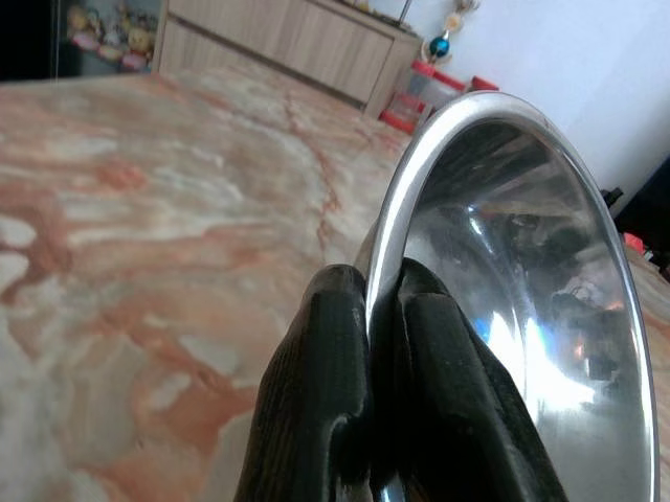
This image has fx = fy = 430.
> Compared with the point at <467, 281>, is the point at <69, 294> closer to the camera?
no
